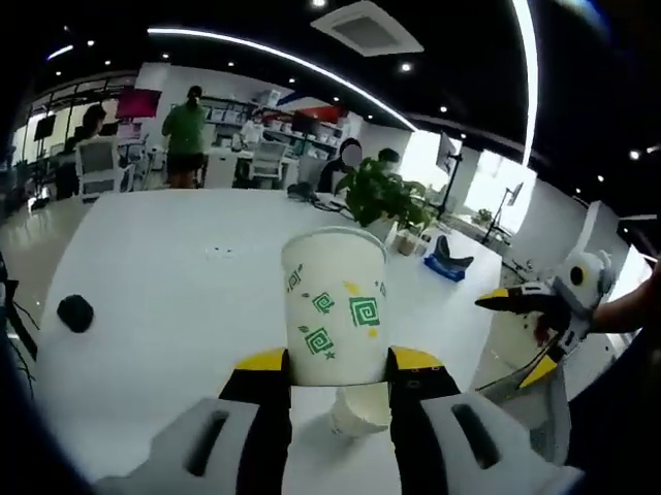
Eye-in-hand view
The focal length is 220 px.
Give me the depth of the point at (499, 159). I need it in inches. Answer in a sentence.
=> The camera sees the point at (499, 159) at a depth of 157.7 inches.
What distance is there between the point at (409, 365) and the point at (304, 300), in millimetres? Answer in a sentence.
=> The point at (304, 300) lies at a distance from the point at (409, 365) of about 57 millimetres.
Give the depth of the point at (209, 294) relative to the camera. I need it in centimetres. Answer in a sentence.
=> From the viewpoint of this photo, the point at (209, 294) is 35.8 centimetres away.
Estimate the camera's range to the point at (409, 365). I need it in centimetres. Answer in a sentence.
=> The camera sees the point at (409, 365) at a depth of 8.0 centimetres.
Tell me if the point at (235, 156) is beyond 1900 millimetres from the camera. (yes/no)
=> Yes.
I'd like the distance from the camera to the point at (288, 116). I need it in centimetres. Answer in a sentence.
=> The point at (288, 116) has a depth from the camera of 475.6 centimetres.
